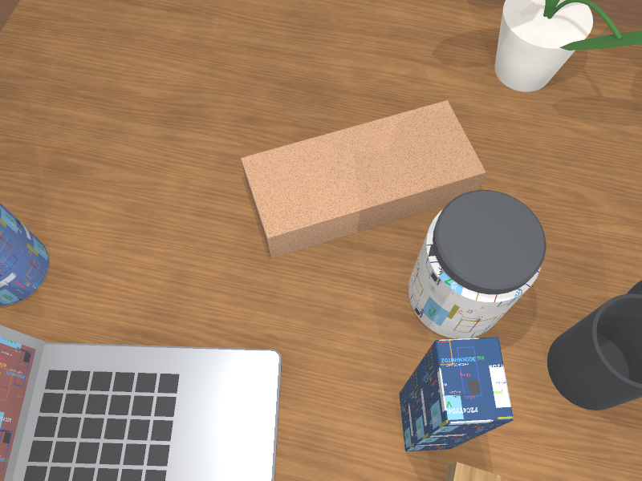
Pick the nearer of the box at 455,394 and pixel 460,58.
Should be the box at 455,394.
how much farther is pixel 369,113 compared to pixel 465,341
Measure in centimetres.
Estimated 28.3 cm.
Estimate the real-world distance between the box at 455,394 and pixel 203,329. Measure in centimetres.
I get 26.7 cm.
